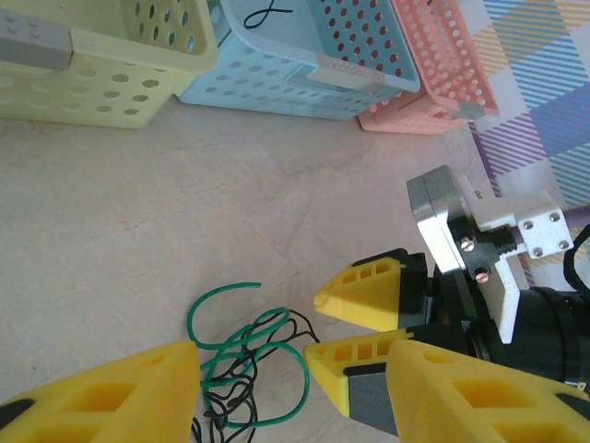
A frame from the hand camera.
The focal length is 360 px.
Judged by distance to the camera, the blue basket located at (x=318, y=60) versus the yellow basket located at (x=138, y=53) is farther.
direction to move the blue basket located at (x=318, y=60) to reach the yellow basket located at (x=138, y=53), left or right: left
